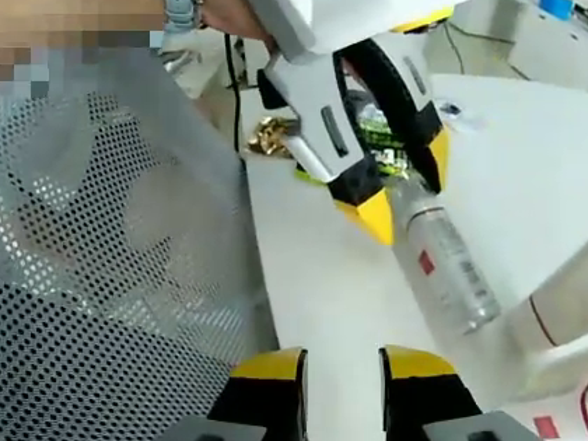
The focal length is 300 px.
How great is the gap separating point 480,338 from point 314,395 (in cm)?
11.2

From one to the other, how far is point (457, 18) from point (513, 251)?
141.10 inches

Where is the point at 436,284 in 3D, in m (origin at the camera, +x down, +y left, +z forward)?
(0.041, -0.088, 0.167)

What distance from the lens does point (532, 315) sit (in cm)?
12.8

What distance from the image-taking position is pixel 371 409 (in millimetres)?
139

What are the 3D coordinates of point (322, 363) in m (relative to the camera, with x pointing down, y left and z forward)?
(0.084, -0.014, 0.159)

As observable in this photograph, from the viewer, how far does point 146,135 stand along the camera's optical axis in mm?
168

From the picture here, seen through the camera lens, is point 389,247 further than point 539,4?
No

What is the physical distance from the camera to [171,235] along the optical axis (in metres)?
0.170

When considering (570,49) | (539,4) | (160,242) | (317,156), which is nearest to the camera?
(317,156)

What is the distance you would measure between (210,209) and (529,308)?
0.226m

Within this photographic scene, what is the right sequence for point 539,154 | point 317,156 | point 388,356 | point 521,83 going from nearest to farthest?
point 388,356
point 317,156
point 539,154
point 521,83

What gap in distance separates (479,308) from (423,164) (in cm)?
10.0

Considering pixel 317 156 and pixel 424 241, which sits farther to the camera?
pixel 424 241

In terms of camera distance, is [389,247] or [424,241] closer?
[424,241]

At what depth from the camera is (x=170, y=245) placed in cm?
16.7

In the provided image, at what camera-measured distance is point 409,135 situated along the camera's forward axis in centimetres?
16.4

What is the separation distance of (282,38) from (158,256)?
5.04 inches

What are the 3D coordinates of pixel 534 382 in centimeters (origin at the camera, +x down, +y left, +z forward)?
(10.6, -14.6, 11.9)

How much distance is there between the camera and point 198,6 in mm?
120

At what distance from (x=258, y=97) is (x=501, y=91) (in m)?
0.356

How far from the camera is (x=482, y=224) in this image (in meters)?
0.202

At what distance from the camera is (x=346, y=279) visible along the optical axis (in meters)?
0.189
